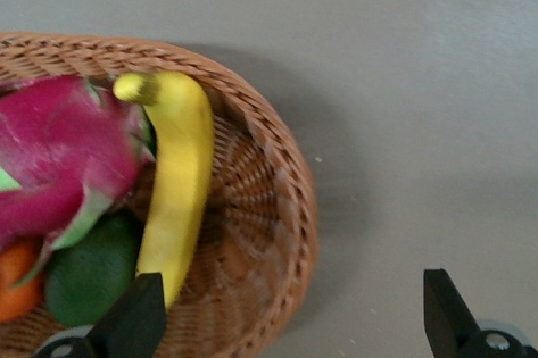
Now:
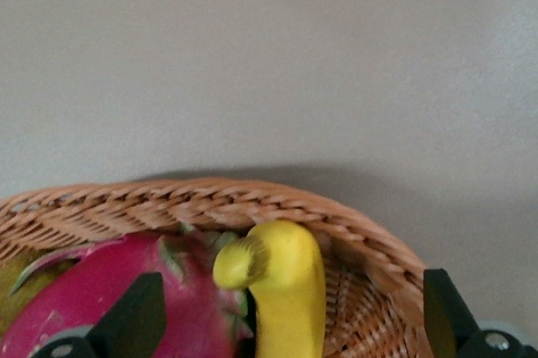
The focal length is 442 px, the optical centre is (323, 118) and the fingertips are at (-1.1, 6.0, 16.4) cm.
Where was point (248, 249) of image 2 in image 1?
[141, 76]
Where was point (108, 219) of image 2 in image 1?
[47, 63]
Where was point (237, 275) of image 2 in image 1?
[130, 91]
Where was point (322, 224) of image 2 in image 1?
[208, 78]
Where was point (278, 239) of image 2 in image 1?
[168, 79]
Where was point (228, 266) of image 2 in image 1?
[124, 84]
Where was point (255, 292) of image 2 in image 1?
[152, 119]
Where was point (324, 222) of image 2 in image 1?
[210, 77]
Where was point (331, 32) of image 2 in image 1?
out of view
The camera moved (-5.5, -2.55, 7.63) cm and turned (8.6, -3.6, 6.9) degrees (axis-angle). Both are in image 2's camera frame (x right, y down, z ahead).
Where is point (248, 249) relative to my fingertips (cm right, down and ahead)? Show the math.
In image 1: (141, 76)
Lens distortion: small
With the camera's turn undone = (141, 76) rotated by (-8.6, 3.6, -6.9) degrees = (173, 163)
Parallax in y = 163 - 249 = -86 px
Pixels from centre = 163 - 118 = 45 px
Depth = (focal length * move down - pixels from centre * move ahead) / parallax = (442 * (-2.55) - 45 * 7.63) / (-86) = (-1127.1 - 343.35) / (-86) = -1470.45 / (-86) = 17.1 cm
Right of the camera = (x - centre x) * depth / focal length = (248 - 323) * 17.1 / 442 = -2.9 cm
Down from the camera = (y - centre y) * depth / focal length = (249 - 118) * 17.1 / 442 = 5.1 cm
From the fingertips = (right, down, depth) - fingertips = (-2.9, 5.1, 17.1) - (-1.1, 6.0, 16.4) = (-1.8, -0.9, 0.7) cm
Would the fingertips close on that exact spot? maybe
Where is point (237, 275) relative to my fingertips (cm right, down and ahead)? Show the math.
In image 1: (130, 91)
Lens distortion: small
With the camera's turn undone = (130, 91) rotated by (-8.6, 3.6, -6.9) degrees = (163, 179)
Parallax in y = 179 - 275 = -96 px
Pixels from centre = 179 - 118 = 61 px
Depth = (focal length * move down - pixels from centre * move ahead) / parallax = (442 * (-2.55) - 61 * 7.63) / (-96) = (-1127.1 - 465.43) / (-96) = -1592.53 / (-96) = 16.6 cm
Right of the camera = (x - centre x) * depth / focal length = (237 - 323) * 16.6 / 442 = -3.2 cm
Down from the camera = (y - centre y) * depth / focal length = (275 - 118) * 16.6 / 442 = 5.9 cm
From the fingertips = (right, down, depth) - fingertips = (-3.2, 5.9, 16.6) - (-1.1, 6.0, 16.4) = (-2.1, -0.1, 0.2) cm
Would the fingertips close on that exact spot? maybe
